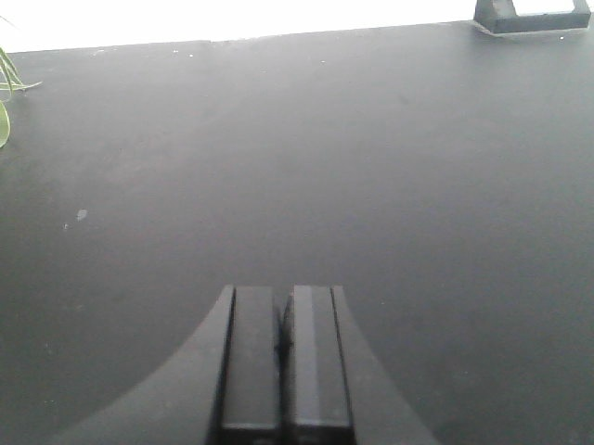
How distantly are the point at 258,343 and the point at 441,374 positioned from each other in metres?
0.18

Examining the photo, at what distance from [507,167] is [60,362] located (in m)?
0.38

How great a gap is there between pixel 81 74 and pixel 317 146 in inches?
17.03

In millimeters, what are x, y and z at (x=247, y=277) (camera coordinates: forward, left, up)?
(315, 27, -52)

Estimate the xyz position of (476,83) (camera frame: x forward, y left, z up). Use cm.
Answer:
(56.9, -23.5, 14.6)

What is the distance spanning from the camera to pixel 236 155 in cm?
46.2

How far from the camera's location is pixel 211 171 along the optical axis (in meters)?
0.44

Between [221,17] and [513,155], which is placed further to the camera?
[221,17]

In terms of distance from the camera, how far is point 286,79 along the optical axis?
2.075 ft

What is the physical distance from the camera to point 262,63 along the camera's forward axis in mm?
694

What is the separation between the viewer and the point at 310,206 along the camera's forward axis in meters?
0.38

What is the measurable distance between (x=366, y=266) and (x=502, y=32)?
0.62 meters

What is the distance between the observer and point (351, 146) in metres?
0.46

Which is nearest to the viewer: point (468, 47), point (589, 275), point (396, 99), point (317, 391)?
point (317, 391)

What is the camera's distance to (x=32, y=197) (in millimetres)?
416

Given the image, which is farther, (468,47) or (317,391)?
(468,47)

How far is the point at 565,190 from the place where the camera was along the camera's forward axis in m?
0.37

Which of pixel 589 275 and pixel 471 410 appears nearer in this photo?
pixel 471 410

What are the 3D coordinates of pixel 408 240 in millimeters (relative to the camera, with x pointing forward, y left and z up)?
(336, -90, -29)

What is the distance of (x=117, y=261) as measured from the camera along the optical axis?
1.107ft

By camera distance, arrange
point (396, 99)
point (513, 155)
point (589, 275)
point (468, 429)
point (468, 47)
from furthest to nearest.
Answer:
point (468, 47), point (396, 99), point (513, 155), point (589, 275), point (468, 429)

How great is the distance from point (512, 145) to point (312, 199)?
0.21 meters
